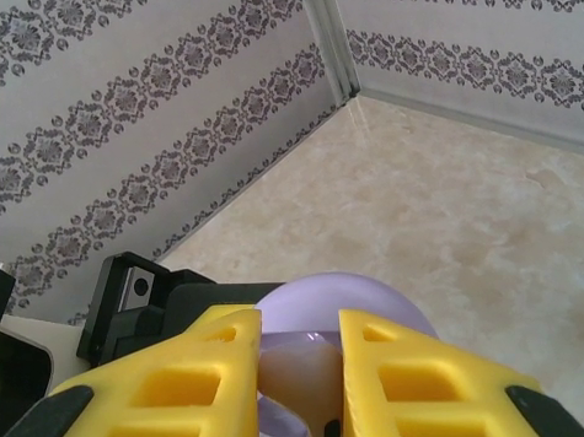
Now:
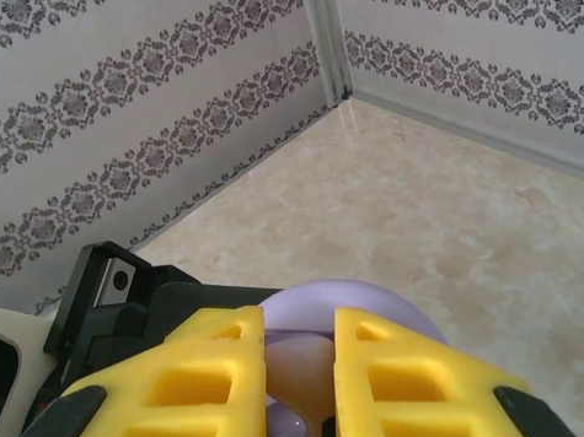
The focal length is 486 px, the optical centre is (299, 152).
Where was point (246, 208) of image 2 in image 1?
[262, 211]
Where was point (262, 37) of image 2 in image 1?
[265, 43]
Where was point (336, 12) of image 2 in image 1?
[336, 13]
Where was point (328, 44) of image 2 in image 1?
[331, 44]
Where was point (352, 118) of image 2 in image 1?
[361, 115]
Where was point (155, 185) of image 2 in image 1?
[173, 197]
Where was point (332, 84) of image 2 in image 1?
[339, 83]
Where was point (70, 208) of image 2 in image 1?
[93, 224]
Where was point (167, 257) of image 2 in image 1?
[189, 265]
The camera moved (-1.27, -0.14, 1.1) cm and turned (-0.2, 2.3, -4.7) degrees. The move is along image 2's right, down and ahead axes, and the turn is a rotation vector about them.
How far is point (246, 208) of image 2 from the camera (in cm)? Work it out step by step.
In image 1: (262, 211)
Lens distortion: small
Without the rotation = (262, 211) rotated by (0.2, -2.3, 4.7) degrees = (238, 205)
Shift in x = 238 − 246 = -8 px, too small to triangulate
Estimated depth ≈ 69.6 cm
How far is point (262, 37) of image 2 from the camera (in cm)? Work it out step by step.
In image 1: (265, 43)
Lens distortion: small
Without the rotation = (265, 43) rotated by (0.2, -2.3, 4.7) degrees = (254, 38)
Shift in x = 254 − 262 = -8 px, too small to triangulate
Estimated depth ≈ 78.3 cm
